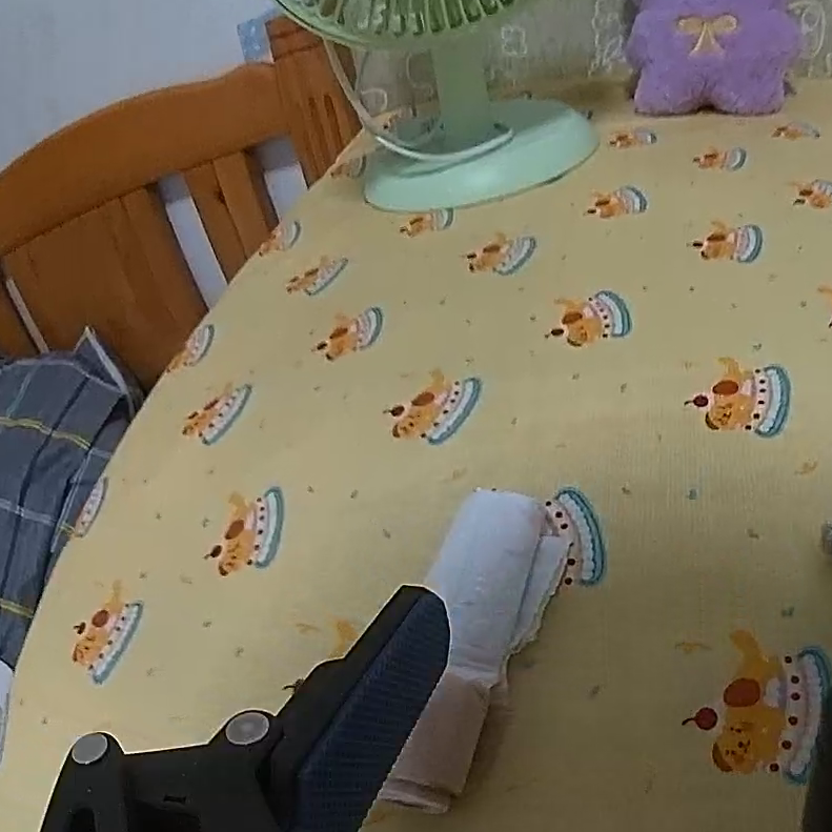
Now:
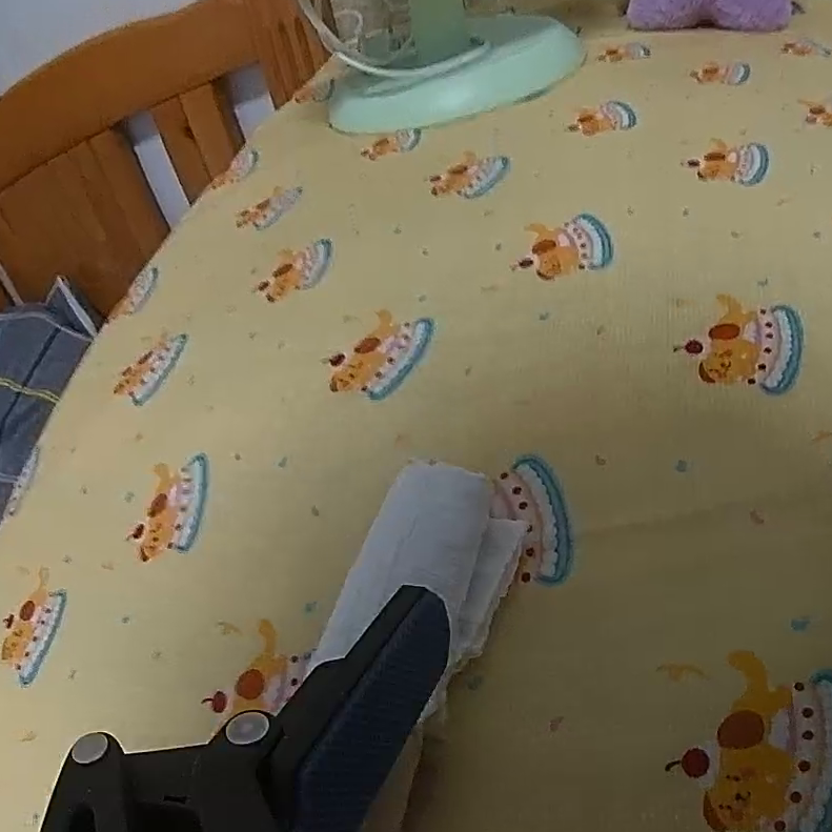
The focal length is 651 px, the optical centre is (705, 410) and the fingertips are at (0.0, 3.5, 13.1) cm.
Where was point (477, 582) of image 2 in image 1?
[531, 583]
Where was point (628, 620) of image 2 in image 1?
[651, 611]
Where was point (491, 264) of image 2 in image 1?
[527, 332]
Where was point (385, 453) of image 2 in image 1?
[446, 487]
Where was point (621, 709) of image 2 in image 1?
[646, 678]
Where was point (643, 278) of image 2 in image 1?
[656, 344]
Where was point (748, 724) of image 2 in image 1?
[747, 688]
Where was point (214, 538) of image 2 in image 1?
[291, 555]
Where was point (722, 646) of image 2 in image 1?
[725, 628]
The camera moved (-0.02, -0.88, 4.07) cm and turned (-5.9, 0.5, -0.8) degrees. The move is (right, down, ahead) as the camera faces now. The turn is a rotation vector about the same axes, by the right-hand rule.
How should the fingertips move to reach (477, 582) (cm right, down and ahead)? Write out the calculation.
Same point in image 1: (531, 583)
Lens distortion: significant, but it mostly cancels in the depth
With the camera's turn undone = (531, 583) rotated by (5.9, -0.5, 0.8) degrees = (527, 511)
Disparity in y = 511 - 582 = -71 px
Pixels from centre = 511 - 410 = 101 px
Depth = (focal length * move down - pixels from centre * move ahead) / disparity = (651 * (-0.88) - 101 * 4.07) / (-71) = (-572.88 - 411.07) / (-71) = -983.95 / (-71) = 13.9 cm
Right of the camera: about -5.2 cm
Down from the camera: about 3.9 cm
From the fingertips = (right, down, depth) - fingertips = (-5.2, 3.9, 13.9) - (0.0, 3.5, 13.1) = (-5.2, 0.4, 0.8) cm
Between the fingers? no
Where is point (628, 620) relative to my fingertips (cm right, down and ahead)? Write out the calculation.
Same point in image 1: (651, 611)
Lens distortion: small
With the camera's turn undone = (651, 611) rotated by (5.9, -0.5, 0.8) degrees = (644, 539)
Disparity in y = 539 - 620 = -81 px
Pixels from centre = 539 - 410 = 129 px
Depth = (focal length * move down - pixels from centre * move ahead) / disparity = (651 * (-0.88) - 129 * 4.07) / (-81) = (-572.88 - 525.03) / (-81) = -1097.91 / (-81) = 13.6 cm
Right of the camera: about -1.7 cm
Down from the camera: about 4.6 cm
From the fingertips = (right, down, depth) - fingertips = (-1.7, 4.6, 13.6) - (0.0, 3.5, 13.1) = (-1.7, 1.1, 0.5) cm
Between the fingers? maybe
